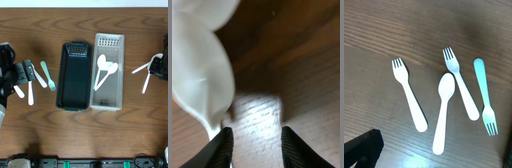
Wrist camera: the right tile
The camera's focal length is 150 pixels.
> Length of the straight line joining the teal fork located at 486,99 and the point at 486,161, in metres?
0.123 m
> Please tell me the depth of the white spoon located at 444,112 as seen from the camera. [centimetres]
30.7 cm
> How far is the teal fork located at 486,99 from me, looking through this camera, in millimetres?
303 mm
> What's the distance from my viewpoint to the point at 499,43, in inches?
12.7 in
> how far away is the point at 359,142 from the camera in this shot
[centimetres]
8.1 cm
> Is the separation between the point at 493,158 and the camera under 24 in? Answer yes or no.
yes
